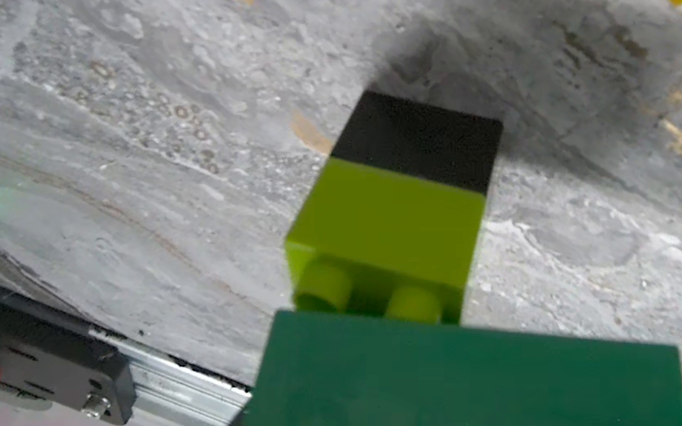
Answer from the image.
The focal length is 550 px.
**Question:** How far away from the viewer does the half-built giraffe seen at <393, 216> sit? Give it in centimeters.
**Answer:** Approximately 9.5 cm.

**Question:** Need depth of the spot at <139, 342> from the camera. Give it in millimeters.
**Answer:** It's about 272 mm away.

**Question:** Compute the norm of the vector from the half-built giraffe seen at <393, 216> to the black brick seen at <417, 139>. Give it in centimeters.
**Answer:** Approximately 1.8 cm.

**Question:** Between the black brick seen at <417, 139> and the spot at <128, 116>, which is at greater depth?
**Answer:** The spot at <128, 116> is further away.

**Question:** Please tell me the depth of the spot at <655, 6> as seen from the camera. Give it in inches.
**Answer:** I'd say 3.0 in.

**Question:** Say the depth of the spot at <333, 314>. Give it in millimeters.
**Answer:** Maybe 86 mm.

